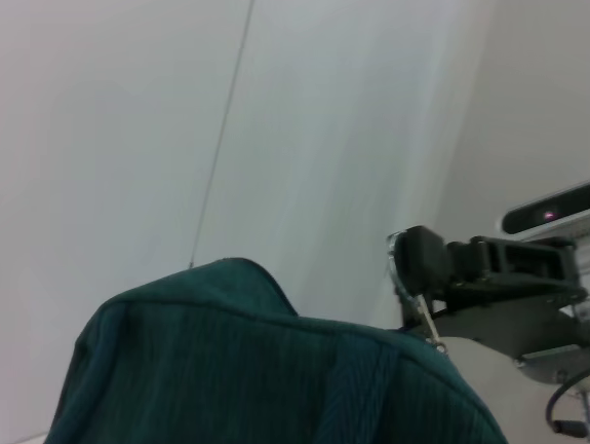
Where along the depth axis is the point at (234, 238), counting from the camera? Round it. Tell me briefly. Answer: Somewhere near 69 cm.
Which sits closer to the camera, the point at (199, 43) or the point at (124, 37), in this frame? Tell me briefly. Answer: The point at (124, 37).
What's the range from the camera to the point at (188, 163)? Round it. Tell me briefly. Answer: The point at (188, 163) sits about 58 cm away.
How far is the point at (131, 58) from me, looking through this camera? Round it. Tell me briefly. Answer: Depth: 48 cm.
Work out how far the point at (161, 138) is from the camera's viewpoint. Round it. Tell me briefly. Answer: Roughly 54 cm.
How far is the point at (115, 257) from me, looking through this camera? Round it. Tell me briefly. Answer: 53 cm from the camera.
